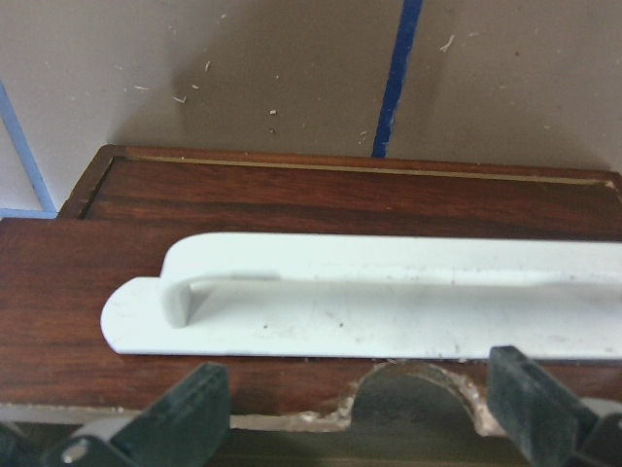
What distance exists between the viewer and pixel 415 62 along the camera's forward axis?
259 mm

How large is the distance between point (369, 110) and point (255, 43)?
0.257ft

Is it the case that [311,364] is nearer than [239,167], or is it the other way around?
[311,364]

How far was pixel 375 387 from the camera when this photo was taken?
16.1 centimetres

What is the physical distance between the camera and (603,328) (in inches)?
7.27

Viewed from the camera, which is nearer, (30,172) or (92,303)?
(92,303)

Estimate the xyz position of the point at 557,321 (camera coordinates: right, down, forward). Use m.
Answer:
(0.097, 0.036, 0.184)

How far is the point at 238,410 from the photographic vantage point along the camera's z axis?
0.494ft

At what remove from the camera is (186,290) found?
157mm

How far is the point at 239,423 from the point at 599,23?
0.264 metres

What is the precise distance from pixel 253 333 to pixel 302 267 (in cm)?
3.3

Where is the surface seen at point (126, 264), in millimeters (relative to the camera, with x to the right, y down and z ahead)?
(-80, 13, 189)

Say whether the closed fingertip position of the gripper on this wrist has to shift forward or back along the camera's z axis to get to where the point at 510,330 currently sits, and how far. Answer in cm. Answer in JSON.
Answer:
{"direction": "forward", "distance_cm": 1.9}

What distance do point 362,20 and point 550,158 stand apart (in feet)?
0.518

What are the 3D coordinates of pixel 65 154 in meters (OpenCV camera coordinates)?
(-0.171, -0.053, 0.307)

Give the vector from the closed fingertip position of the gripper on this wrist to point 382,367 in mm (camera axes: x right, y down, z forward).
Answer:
(11, 10, 4)

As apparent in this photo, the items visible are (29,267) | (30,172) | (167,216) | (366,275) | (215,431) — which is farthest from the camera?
(30,172)

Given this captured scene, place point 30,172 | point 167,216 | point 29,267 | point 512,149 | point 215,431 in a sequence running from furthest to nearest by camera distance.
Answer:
point 30,172, point 512,149, point 167,216, point 29,267, point 215,431

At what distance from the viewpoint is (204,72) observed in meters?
0.264

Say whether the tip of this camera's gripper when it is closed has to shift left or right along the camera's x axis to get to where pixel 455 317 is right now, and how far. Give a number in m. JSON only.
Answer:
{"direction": "right", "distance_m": 0.043}

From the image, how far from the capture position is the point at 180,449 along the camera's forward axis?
0.081 m

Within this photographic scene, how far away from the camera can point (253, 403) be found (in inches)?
5.94

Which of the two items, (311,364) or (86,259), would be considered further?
(86,259)

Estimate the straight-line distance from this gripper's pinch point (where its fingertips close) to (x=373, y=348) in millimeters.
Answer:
11

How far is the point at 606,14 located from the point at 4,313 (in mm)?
313

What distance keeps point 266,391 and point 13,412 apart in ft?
0.266

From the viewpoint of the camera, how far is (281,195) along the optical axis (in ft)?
0.892
